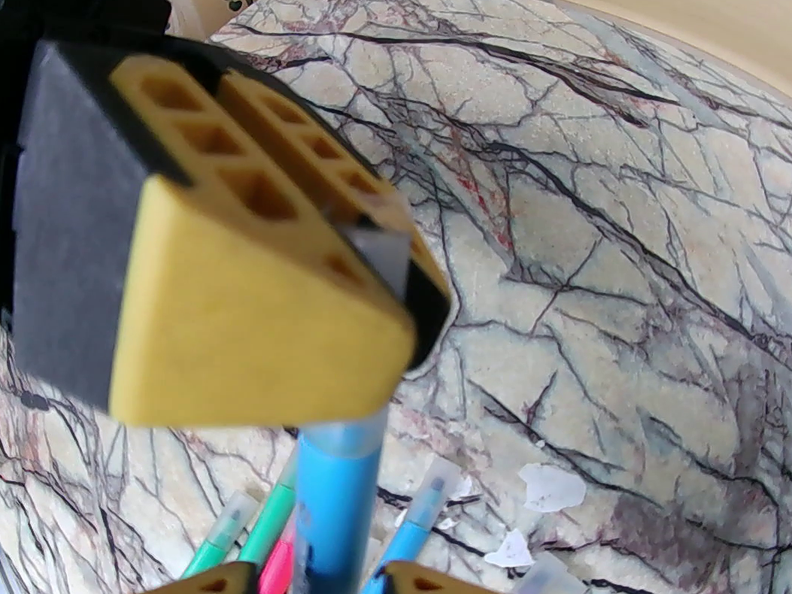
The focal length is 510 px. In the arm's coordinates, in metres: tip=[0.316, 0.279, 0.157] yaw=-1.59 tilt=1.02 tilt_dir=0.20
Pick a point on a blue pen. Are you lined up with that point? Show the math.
Blue pen: pixel (442, 477)
Spot straight below the gripper: (334, 544)
Error right in the picture: about 0.003 m
Error up in the picture: about 0.034 m
Picture right, in the arm's axes = (cos(yaw), sin(yaw)) = (cos(-1.59), sin(-1.59)) = (-0.019, -1.000)
Picture up, in the arm's axes = (-sin(yaw), cos(yaw)) = (1.000, -0.019)
Move = error right * picture right + error up * picture up = 0.003 * (-0.019, -1.000) + 0.034 * (1.000, -0.019) = (0.034, -0.004) m
Goal = tip + move = (0.316, 0.279) + (0.034, -0.004) = (0.350, 0.275) m
Distance to move = sqrt(0.034^2 + (-0.004)^2) = 0.034 m
Lined up (within 0.02 m)? 0.034 >= 0.02, so no
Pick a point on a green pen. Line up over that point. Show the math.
Green pen: pixel (211, 553)
Spot straight below the gripper: (334, 544)
Error right in the picture: about -0.123 m
Error up in the picture: about -0.004 m
Picture right, in the arm's axes = (cos(yaw), sin(yaw)) = (cos(-1.59), sin(-1.59)) = (-0.019, -1.000)
Picture up, in the arm's axes = (-sin(yaw), cos(yaw)) = (1.000, -0.019)
Move = error right * picture right + error up * picture up = -0.123 * (-0.019, -1.000) + (-0.004) * (1.000, -0.019) = (-0.002, 0.123) m
Goal = tip + move = (0.316, 0.279) + (-0.002, 0.123) = (0.314, 0.402) m
Distance to move = sqrt((-0.002)^2 + 0.123^2) = 0.123 m
Lined up to begin with (within 0.02 m)? 0.123 >= 0.02, so no
